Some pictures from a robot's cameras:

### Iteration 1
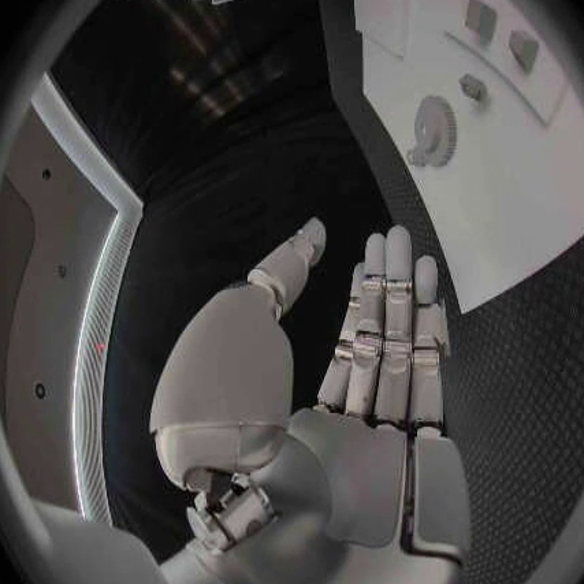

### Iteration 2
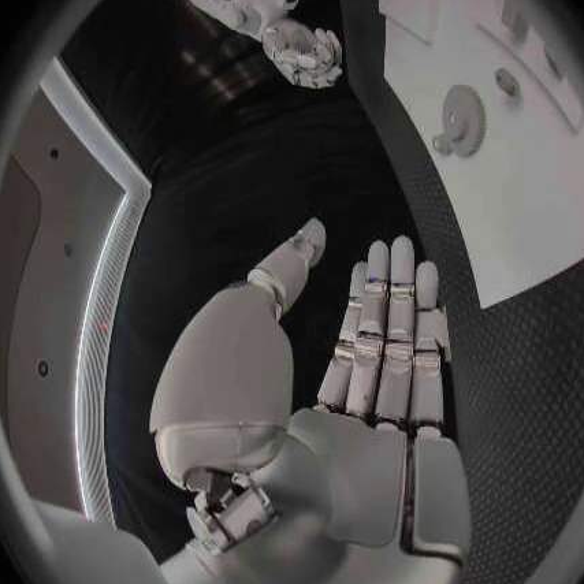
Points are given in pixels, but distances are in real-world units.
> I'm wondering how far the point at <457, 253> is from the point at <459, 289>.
40 mm
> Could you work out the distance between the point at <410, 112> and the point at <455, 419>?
About 404 mm, straight-line.
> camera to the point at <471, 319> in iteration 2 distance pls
165 mm or so.
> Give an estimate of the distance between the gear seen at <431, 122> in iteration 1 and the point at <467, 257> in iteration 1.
Best guess: 117 mm.
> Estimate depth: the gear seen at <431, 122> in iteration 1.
Looks like 122 mm.
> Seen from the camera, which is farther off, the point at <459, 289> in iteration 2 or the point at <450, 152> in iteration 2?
It's the point at <459, 289> in iteration 2.
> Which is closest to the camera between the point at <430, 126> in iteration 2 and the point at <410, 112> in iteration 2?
That's the point at <430, 126> in iteration 2.
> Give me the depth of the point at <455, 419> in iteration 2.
Maybe 191 mm.
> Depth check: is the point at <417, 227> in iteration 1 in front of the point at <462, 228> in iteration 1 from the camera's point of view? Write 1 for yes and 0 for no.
0
